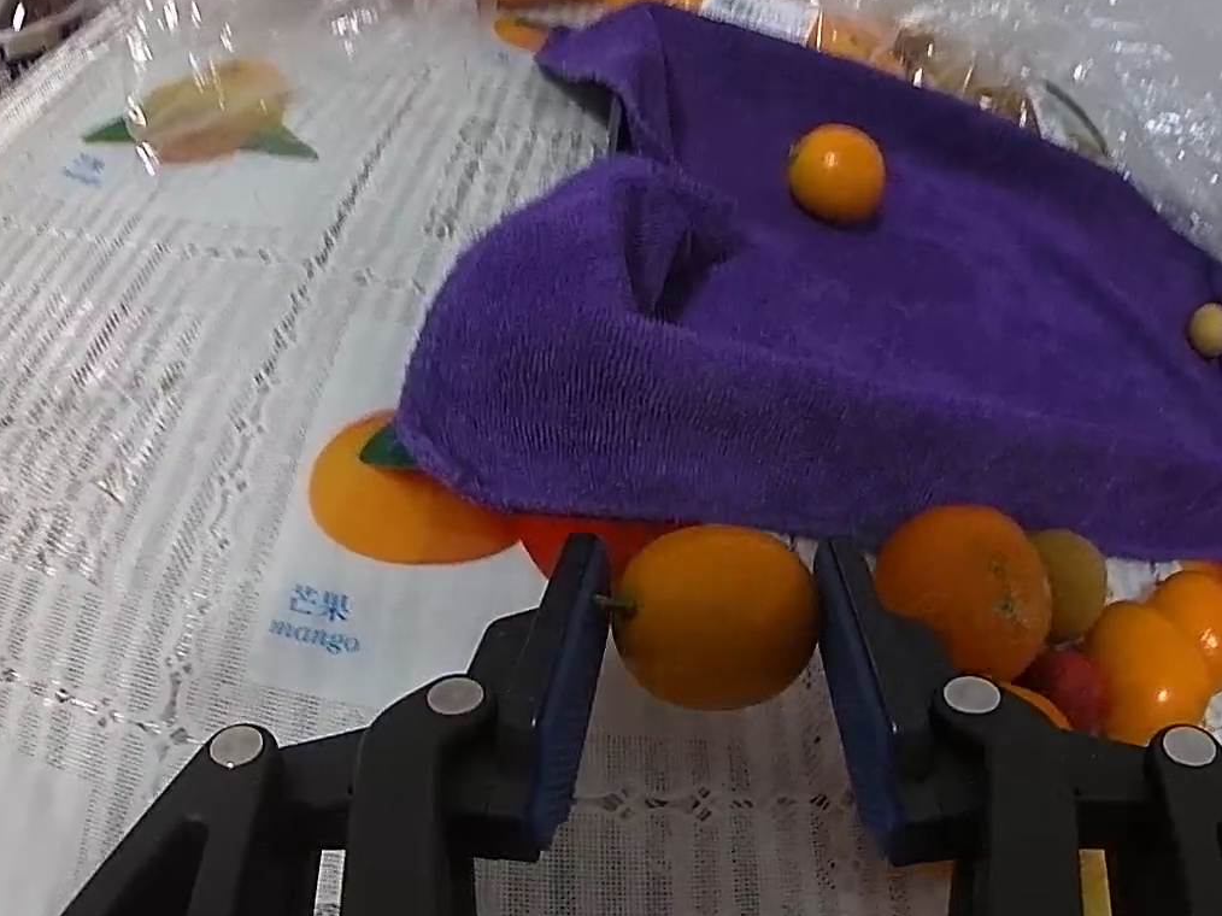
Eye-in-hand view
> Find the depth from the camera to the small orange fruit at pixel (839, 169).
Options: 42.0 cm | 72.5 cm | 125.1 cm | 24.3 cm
24.3 cm
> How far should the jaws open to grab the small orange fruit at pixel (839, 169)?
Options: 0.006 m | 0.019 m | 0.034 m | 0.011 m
0.034 m
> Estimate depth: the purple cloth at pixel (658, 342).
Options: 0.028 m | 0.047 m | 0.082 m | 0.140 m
0.140 m
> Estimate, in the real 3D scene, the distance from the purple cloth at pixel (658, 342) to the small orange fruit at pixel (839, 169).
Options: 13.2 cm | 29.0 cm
13.2 cm
